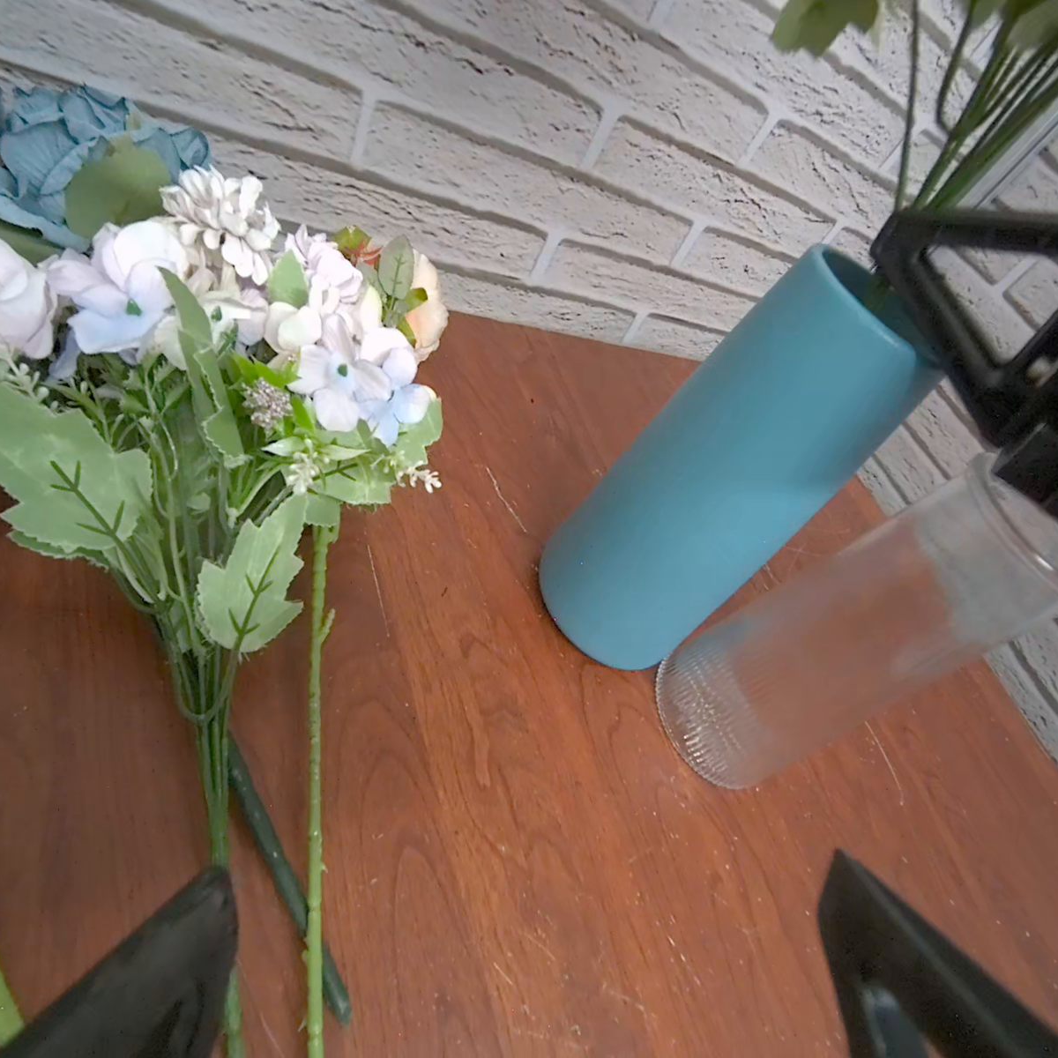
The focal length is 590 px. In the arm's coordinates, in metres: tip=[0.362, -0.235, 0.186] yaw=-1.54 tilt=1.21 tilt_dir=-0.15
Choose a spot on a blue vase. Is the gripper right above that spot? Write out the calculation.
Blue vase: at (814, 380)
Spot straight below the gripper: (327, 1002)
Offset right in the image ~ 0.114 m
Offset up in the image ~ 0.173 m
Image right, in the arm's axes = (cos(yaw), sin(yaw)) = (cos(-1.54), sin(-1.54)) = (0.031, -1.000)
Image up, in the arm's axes = (-sin(yaw), cos(yaw)) = (1.000, 0.031)
Move = offset right * image right + offset up * image up = 0.114 * (0.031, -1.000) + 0.173 * (1.000, 0.031) = (0.177, -0.109) m
Goal = tip + move = (0.362, -0.235) + (0.177, -0.109) = (0.539, -0.344) m
Distance to move = sqrt(0.177**2 + (-0.109)**2) = 0.208 m
Lined up (within 0.02 m)? 0.208 >= 0.02, so no
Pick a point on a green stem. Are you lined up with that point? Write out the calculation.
Green stem: at (326, 534)
Spot straight below the gripper: (327, 1002)
Offset right in the image ~ -0.040 m
Offset up in the image ~ 0.174 m
Image right, in the arm's axes = (cos(yaw), sin(yaw)) = (cos(-1.54), sin(-1.54)) = (0.031, -1.000)
Image up, in the arm's axes = (-sin(yaw), cos(yaw)) = (1.000, 0.031)
Move = offset right * image right + offset up * image up = -0.040 * (0.031, -1.000) + 0.174 * (1.000, 0.031) = (0.173, 0.045) m
Goal = tip + move = (0.362, -0.235) + (0.173, 0.045) = (0.535, -0.190) m
Distance to move = sqrt(0.173**2 + 0.045**2) = 0.179 m
Lined up (within 0.02 m)? 0.179 >= 0.02, so no
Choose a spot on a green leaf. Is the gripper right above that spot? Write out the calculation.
Green leaf: at (115, 185)
Spot straight below the gripper: (327, 1002)
Offset right in the image ~ -0.152 m
Offset up in the image ~ 0.237 m
Image right, in the arm's axes = (cos(yaw), sin(yaw)) = (cos(-1.54), sin(-1.54)) = (0.031, -1.000)
Image up, in the arm's axes = (-sin(yaw), cos(yaw)) = (1.000, 0.031)
Move = offset right * image right + offset up * image up = -0.152 * (0.031, -1.000) + 0.237 * (1.000, 0.031) = (0.232, 0.159) m
Goal = tip + move = (0.362, -0.235) + (0.232, 0.159) = (0.594, -0.076) m
Distance to move = sqrt(0.232**2 + 0.159**2) = 0.281 m
Lined up (within 0.02 m)? 0.281 >= 0.02, so no
